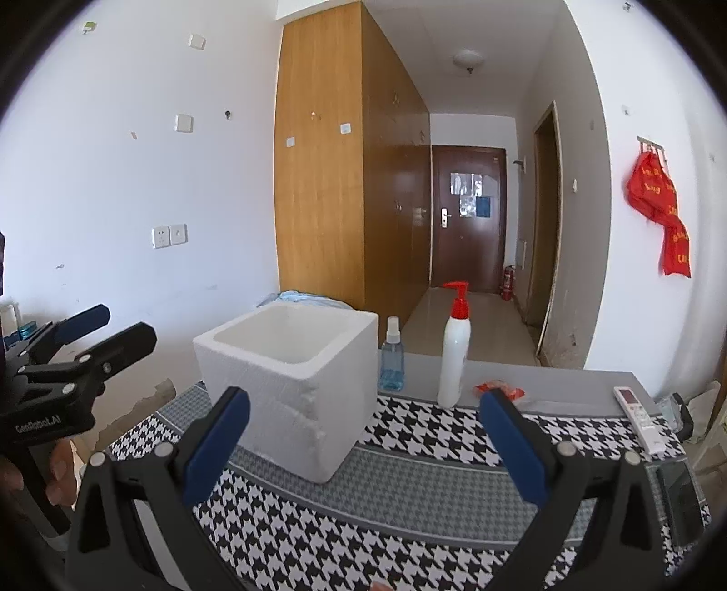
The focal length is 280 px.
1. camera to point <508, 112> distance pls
2.586 m.
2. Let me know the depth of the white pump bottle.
0.382 m.
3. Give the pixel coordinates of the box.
<291, 390>
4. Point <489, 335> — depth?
2.390 m.
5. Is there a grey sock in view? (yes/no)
No.
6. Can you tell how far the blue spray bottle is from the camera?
0.459 m.
